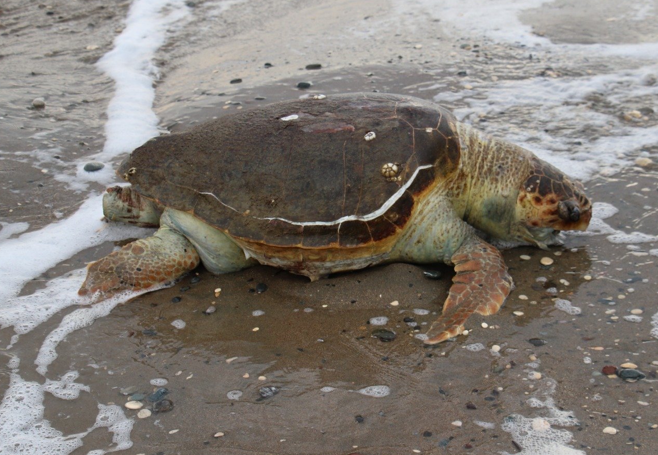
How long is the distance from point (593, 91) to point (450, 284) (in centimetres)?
286

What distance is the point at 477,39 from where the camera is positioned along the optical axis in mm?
6768

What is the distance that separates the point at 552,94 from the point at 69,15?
558 centimetres

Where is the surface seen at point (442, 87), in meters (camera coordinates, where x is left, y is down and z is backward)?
(-0.99, -1.22, -5.75)

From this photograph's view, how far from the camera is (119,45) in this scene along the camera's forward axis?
7002 millimetres

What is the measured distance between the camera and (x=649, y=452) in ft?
7.89

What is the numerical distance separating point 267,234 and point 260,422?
1072 millimetres

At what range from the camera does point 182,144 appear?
3.82 metres

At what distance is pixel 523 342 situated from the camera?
3080 mm

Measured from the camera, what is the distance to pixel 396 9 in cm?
776

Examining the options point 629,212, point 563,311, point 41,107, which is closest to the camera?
point 563,311

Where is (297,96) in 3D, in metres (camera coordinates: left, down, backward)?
(0.27, -1.11, -5.63)

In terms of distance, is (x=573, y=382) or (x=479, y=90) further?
(x=479, y=90)

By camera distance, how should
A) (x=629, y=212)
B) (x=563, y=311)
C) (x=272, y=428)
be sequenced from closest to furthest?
(x=272, y=428)
(x=563, y=311)
(x=629, y=212)

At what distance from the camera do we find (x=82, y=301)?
11.7 ft

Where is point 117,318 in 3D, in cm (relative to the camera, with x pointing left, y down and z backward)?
(109, 47, -346)

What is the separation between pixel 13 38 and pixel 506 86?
514cm

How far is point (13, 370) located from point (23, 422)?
38cm

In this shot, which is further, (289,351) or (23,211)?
(23,211)

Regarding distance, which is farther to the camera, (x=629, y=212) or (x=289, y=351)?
(x=629, y=212)

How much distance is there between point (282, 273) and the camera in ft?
12.4

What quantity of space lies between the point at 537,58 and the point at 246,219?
12.9 ft

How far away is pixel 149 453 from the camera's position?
2622mm
